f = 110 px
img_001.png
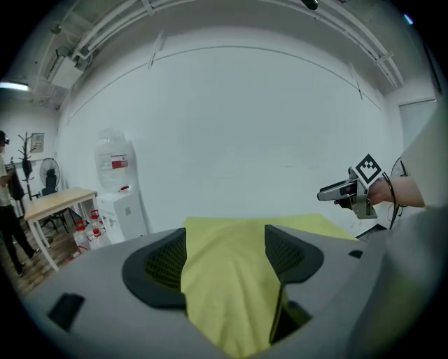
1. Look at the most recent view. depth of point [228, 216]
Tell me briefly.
Somewhere near 796 millimeters.
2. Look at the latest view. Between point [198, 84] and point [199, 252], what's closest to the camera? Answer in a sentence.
Point [199, 252] sits closer.
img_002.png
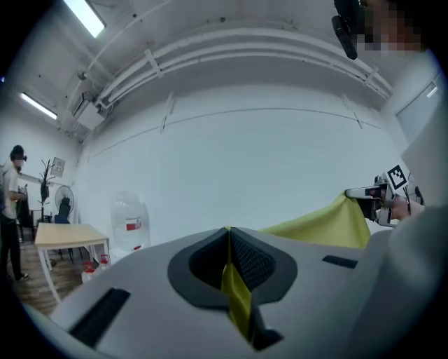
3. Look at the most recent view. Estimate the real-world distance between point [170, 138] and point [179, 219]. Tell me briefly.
798 millimeters
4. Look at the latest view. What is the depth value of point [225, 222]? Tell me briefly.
Looks like 724 millimeters.
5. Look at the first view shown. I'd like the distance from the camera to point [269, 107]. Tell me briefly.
655 millimeters.
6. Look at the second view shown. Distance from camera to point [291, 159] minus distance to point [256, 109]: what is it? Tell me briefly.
Approximately -149 millimeters.
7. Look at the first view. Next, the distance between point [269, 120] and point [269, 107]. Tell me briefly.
roughly 105 millimeters
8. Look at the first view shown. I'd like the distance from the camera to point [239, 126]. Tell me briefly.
690 millimeters, roughly.
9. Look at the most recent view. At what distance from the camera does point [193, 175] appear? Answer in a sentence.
It's roughly 842 millimeters from the lens.
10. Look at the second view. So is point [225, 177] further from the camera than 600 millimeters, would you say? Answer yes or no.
Yes
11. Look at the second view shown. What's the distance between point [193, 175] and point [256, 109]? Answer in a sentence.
It comes to 855 millimeters.
